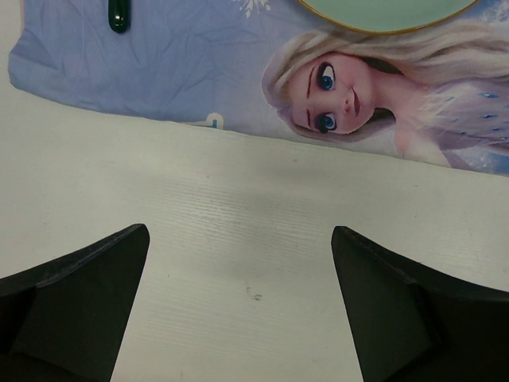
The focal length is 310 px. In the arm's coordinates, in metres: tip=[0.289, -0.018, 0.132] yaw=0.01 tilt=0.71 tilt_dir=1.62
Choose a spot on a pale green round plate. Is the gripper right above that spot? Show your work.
Pale green round plate: pixel (368, 16)
Where the gripper would land: (249, 191)
Error right in the picture ≈ 0.085 m
Error up in the picture ≈ 0.132 m
Picture right, in the arm's axes = (cos(yaw), sin(yaw)) = (cos(0.01), sin(0.01)) = (1.000, 0.010)
Picture up, in the arm's axes = (-sin(yaw), cos(yaw)) = (-0.010, 1.000)
Move = error right × picture right + error up × picture up = 0.085 × (1.000, 0.010) + 0.132 × (-0.010, 1.000) = (0.084, 0.133) m
Target = tip + move = (0.289, -0.018) + (0.084, 0.133) = (0.373, 0.115) m
Length of the move = √(0.084² + 0.133²) = 0.157 m
Lined up (within 0.02 m)? 0.157 ≥ 0.02, so no
